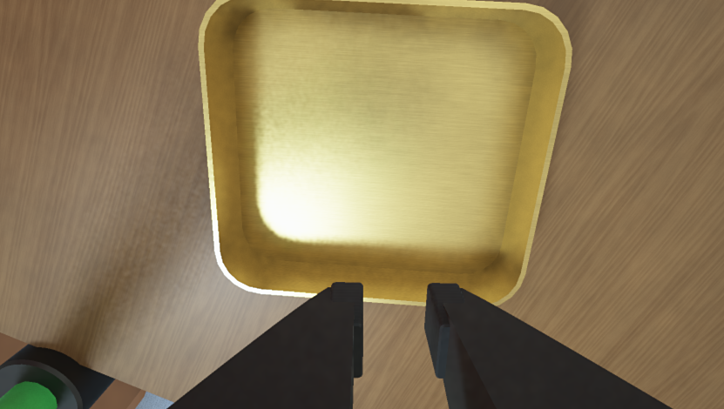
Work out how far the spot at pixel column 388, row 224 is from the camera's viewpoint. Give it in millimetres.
The depth is 310 mm.
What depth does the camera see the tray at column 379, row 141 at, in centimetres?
Roughly 28.9 cm from the viewpoint.
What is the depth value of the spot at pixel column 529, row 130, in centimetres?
Somewhere near 26.9 cm.
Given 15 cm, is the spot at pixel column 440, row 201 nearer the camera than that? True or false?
False
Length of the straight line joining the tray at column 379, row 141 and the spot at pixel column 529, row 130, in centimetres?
~10.5 cm
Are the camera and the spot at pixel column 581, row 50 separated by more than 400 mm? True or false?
False
